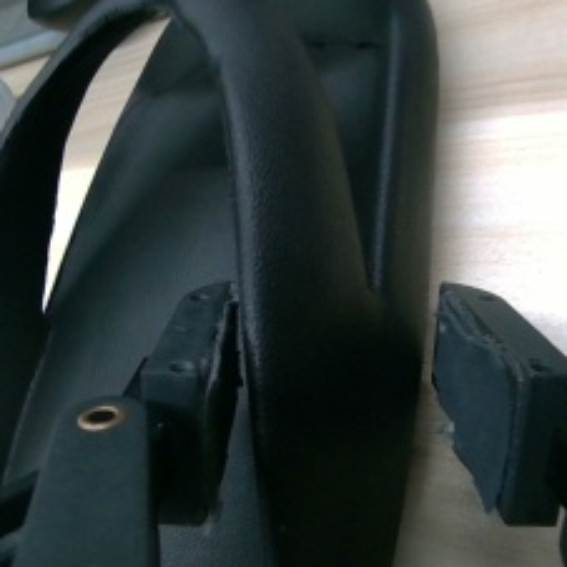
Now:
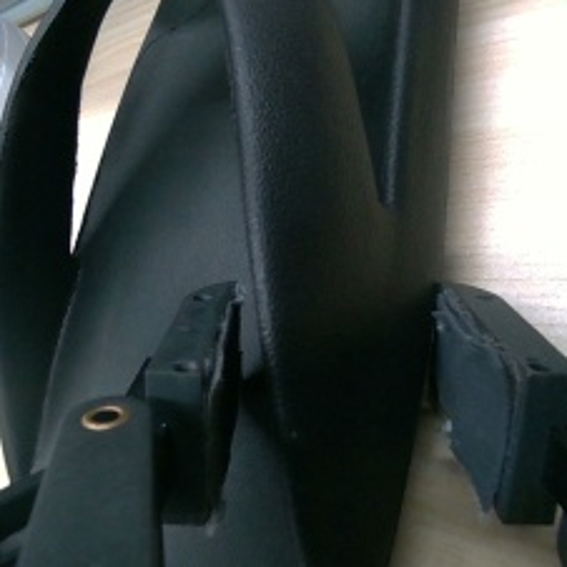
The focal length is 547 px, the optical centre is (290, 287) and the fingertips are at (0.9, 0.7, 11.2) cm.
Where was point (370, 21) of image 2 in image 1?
[355, 106]
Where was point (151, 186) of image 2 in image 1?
[128, 254]
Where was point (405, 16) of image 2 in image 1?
[391, 107]
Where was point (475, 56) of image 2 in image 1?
[453, 153]
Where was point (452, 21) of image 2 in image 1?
[433, 116]
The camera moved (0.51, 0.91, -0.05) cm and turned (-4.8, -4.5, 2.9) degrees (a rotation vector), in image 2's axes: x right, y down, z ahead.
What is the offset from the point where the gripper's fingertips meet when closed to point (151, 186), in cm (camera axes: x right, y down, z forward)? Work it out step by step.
Match in image 1: (128, 254)
Lens distortion: small
Without the rotation = (128, 254) rotated by (4.8, 4.5, -2.9) degrees = (170, 216)
Shift in y = 216 − 186 = 30 px
Pixels from centre = 216 − 287 = -71 px
Depth = (focal length × move down − pixels from centre × move ahead) / shift = (547 × 0.91 − (-71) × (-0.05)) / 30 = (497.77 − 3.55) / 30 = 494.22 / 30 = 16.5 cm
Right of the camera = (x − centre x) × depth / focal length = (151 − 290) × 16.5 / 547 = -4.2 cm
Down from the camera = (y − centre y) × depth / focal length = (186 − 287) × 16.5 / 547 = -3.0 cm
From the fingertips = (right, down, depth) − fingertips = (-4.2, -3.0, 16.5) − (0.9, 0.7, 11.2) = (-5.1, -3.7, 5.3) cm
Between the fingers? no
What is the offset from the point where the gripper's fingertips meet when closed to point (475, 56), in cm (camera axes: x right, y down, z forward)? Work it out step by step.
Match in image 1: (453, 153)
Lens distortion: small
Without the rotation = (453, 153) rotated by (4.8, 4.5, -2.9) degrees = (497, 89)
Shift in y = 89 − 56 = 33 px
Pixels from centre = 89 − 287 = -198 px
Depth = (focal length × move down − pixels from centre × move ahead) / shift = (547 × 0.91 − (-198) × (-0.05)) / 33 = (497.77 − 9.9) / 33 = 487.87 / 33 = 14.8 cm
Right of the camera = (x − centre x) × depth / focal length = (475 − 290) × 14.8 / 547 = 5.0 cm
Down from the camera = (y − centre y) × depth / focal length = (56 − 287) × 14.8 / 547 = -6.3 cm
From the fingertips = (right, down, depth) − fingertips = (5.0, -6.3, 14.8) − (0.9, 0.7, 11.2) = (4.1, -7.0, 3.6) cm
Between the fingers? no
